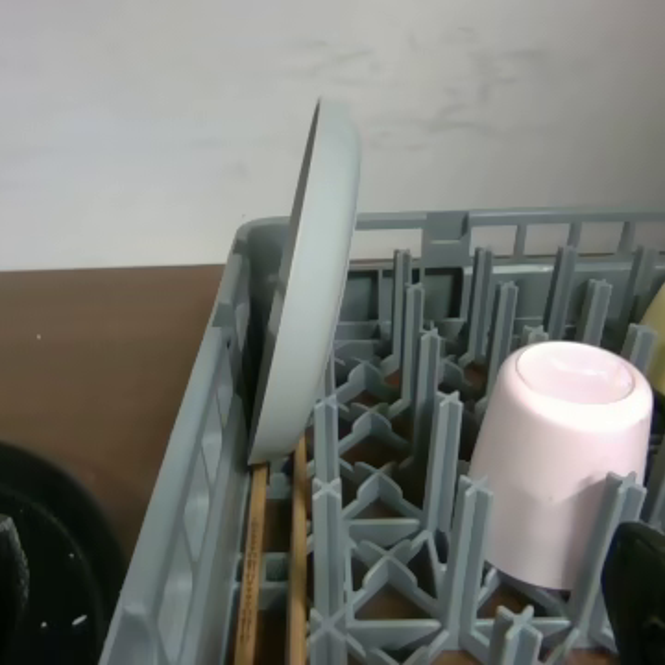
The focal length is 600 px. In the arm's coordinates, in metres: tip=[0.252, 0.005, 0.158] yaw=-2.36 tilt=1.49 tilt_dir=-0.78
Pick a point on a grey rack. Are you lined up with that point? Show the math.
Grey rack: at (447, 305)
Spot straight below the gripper: below the image
Offset right in the image ≈ 0.100 m
Offset up in the image ≈ 0.351 m
Image right, in the arm's axes = (cos(yaw), sin(yaw)) = (cos(-2.36), sin(-2.36)) = (-0.710, -0.704)
Image up, in the arm's axes = (-sin(yaw), cos(yaw)) = (0.704, -0.710)
Move = offset right * image right + offset up * image up = 0.100 * (-0.710, -0.704) + 0.351 * (0.704, -0.710) = (0.176, -0.320) m
New position = tip + move = (0.252, 0.005) + (0.176, -0.320) = (0.428, -0.315) m
Distance to move = sqrt(0.176^2 + (-0.320)^2) = 0.365 m
Lined up (within 0.02 m)? 0.365 >= 0.02, so no
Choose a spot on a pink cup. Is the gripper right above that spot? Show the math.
Pink cup: at (566, 423)
Spot straight below the gripper: below the image
Offset right in the image ≈ 0.090 m
Offset up in the image ≈ 0.108 m
Image right, in the arm's axes = (cos(yaw), sin(yaw)) = (cos(-2.36), sin(-2.36)) = (-0.710, -0.704)
Image up, in the arm's axes = (-sin(yaw), cos(yaw)) = (0.704, -0.710)
Move = offset right * image right + offset up * image up = 0.090 * (-0.710, -0.704) + 0.108 * (0.704, -0.710) = (0.012, -0.140) m
New position = tip + move = (0.252, 0.005) + (0.012, -0.140) = (0.264, -0.135) m
Distance to move = sqrt(0.012^2 + (-0.140)^2) = 0.141 m
Lined up (within 0.02 m)? 0.141 >= 0.02, so no
